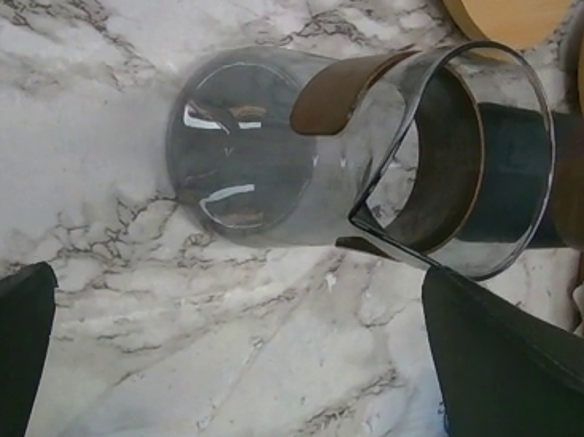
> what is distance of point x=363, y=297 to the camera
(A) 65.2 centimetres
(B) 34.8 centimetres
B
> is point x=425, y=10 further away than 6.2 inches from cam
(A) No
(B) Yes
B
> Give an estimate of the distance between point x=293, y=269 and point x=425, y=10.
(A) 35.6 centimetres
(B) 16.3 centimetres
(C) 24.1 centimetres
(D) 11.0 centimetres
B
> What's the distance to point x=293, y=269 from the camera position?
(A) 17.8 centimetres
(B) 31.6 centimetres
B
